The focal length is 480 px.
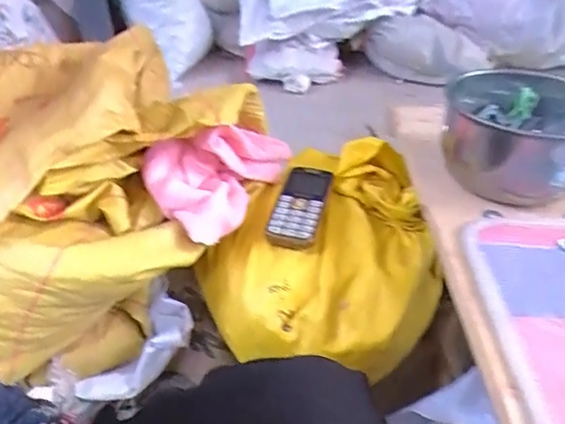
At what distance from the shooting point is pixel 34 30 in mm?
1673

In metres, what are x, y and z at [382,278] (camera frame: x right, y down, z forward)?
(0.106, 0.070, 0.510)

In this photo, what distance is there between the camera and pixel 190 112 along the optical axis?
0.525 m

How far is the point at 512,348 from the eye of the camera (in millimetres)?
351

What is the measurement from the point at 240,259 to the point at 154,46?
42.4 cm

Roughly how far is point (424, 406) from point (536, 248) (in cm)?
20.7

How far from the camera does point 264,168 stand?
59.8 cm

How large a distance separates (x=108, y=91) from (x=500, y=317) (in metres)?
0.411

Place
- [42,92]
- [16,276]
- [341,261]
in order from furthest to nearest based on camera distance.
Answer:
[42,92] → [341,261] → [16,276]

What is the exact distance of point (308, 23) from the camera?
1559 millimetres

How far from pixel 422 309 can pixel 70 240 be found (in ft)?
1.222

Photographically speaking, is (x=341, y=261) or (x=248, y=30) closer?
(x=341, y=261)

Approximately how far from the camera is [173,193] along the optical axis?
521 mm

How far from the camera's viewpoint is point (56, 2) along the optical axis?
1.678m

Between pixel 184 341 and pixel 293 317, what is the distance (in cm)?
15.5

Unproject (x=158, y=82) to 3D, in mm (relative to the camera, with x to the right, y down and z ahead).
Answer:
(-203, -212, 789)

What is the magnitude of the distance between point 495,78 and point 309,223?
301mm

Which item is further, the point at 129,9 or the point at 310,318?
the point at 129,9

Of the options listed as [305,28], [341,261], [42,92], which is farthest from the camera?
[305,28]

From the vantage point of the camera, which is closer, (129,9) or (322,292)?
(322,292)

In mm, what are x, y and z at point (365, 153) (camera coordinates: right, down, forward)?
(106, -75, 619)

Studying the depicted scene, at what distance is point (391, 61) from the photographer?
1805 millimetres

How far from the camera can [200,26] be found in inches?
72.12
